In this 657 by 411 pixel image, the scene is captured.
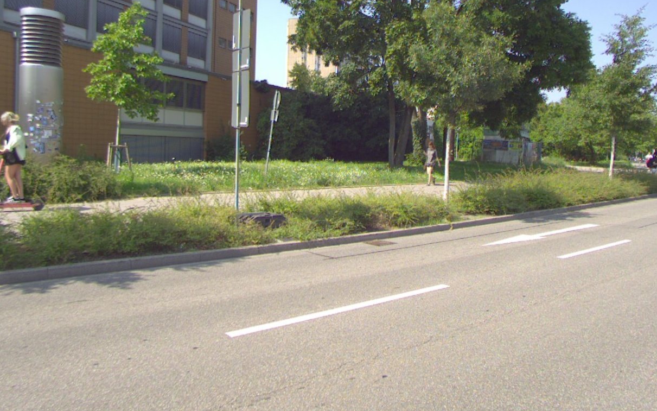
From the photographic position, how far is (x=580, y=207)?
53.7ft

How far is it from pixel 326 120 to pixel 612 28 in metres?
19.0

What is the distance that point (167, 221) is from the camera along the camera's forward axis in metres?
8.18

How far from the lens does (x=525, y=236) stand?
34.4ft

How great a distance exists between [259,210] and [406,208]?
128 inches

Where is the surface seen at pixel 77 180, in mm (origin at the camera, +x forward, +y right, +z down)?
(12105, -5708, -553)

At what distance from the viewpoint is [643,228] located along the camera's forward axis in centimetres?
1198

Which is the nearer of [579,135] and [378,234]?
[378,234]

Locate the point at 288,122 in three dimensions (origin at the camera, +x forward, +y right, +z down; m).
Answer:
(31.98, -2.37, -4.76)

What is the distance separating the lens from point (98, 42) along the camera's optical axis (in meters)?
16.3

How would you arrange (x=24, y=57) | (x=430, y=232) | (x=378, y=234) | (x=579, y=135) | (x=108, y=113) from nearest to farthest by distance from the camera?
(x=378, y=234), (x=430, y=232), (x=24, y=57), (x=108, y=113), (x=579, y=135)

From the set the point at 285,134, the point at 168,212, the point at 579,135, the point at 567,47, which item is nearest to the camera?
the point at 168,212

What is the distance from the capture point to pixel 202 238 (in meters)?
8.27

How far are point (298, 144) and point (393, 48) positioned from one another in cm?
1244

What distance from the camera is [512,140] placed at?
1440 inches

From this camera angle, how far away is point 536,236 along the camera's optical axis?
10.4 m

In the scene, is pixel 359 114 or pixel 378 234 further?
pixel 359 114

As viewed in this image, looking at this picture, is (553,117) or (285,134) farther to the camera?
(553,117)

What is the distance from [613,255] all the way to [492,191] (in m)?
5.48

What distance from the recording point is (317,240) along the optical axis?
9.16 m

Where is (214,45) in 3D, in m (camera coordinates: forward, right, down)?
(48.91, -10.60, -14.31)

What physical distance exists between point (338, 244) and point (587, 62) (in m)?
19.6

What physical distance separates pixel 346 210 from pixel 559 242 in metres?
3.84
